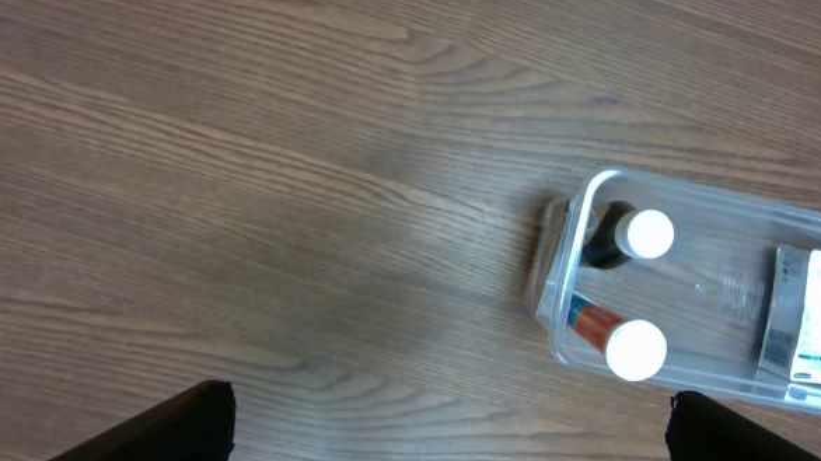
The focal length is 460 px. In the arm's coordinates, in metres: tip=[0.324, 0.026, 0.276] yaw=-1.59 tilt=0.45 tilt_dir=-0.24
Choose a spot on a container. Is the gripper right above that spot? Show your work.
Container: at (698, 289)
Spot straight below the gripper: (412, 280)
Gap right in the image ≈ 0.250 m
Gap up in the image ≈ -0.007 m
Image right, in the arm's axes = (cos(yaw), sin(yaw)) = (cos(-1.59), sin(-1.59)) = (-0.019, -1.000)
Image up, in the arm's axes = (-sin(yaw), cos(yaw)) = (1.000, -0.019)
Move = gap right × image right + gap up × image up = 0.250 × (-0.019, -1.000) + (-0.007) × (1.000, -0.019) = (-0.012, -0.250) m
Goal = tip + move = (0.324, 0.026) + (-0.012, -0.250) = (0.312, -0.224) m
Length of the move = √((-0.012)² + (-0.250)²) = 0.250 m
Lined up (within 0.02 m)? 0.250 ≥ 0.02, so no
